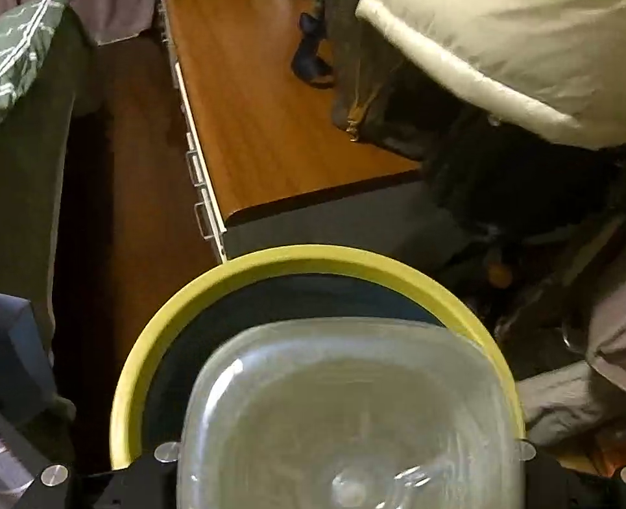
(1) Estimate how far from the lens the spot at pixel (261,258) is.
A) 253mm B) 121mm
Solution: A)
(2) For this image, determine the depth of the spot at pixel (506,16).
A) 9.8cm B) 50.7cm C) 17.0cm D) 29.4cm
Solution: C)
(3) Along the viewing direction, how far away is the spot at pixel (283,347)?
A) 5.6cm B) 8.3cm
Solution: B)
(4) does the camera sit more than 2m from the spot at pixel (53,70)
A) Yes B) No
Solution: B)
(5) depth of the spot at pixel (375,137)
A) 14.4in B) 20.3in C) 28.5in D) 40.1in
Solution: B)
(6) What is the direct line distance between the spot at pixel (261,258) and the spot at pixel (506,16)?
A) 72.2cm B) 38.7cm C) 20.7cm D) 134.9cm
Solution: C)
